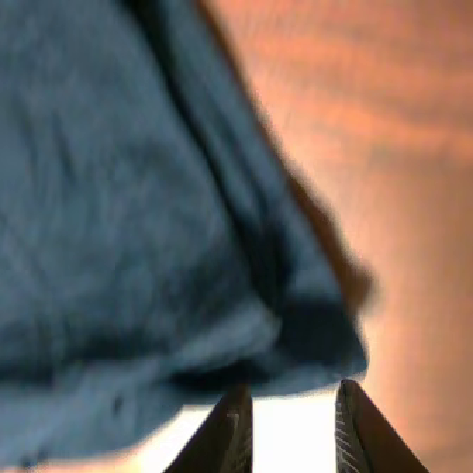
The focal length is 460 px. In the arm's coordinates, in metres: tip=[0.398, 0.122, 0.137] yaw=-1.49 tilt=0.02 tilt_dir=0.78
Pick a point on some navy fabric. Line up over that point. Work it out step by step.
Navy fabric: at (90, 276)
Going straight down, the gripper lands at: (296, 202)
Offset right in the picture: about -0.114 m
Offset up in the picture: about -0.044 m
Picture right, in the arm's axes = (cos(yaw), sin(yaw)) = (cos(-1.49), sin(-1.49)) = (0.081, -0.997)
Picture up, in the arm's axes = (-sin(yaw), cos(yaw)) = (0.997, 0.081)
Move = offset right * picture right + offset up * picture up = -0.114 * (0.081, -0.997) + (-0.044) * (0.997, 0.081) = (-0.053, 0.110) m
Target = tip + move = (0.398, 0.122) + (-0.053, 0.110) = (0.345, 0.232) m
Length of the move = sqrt((-0.053)^2 + 0.110^2) = 0.122 m
Lined up to begin with (within 0.02 m)? 0.122 >= 0.02, so no
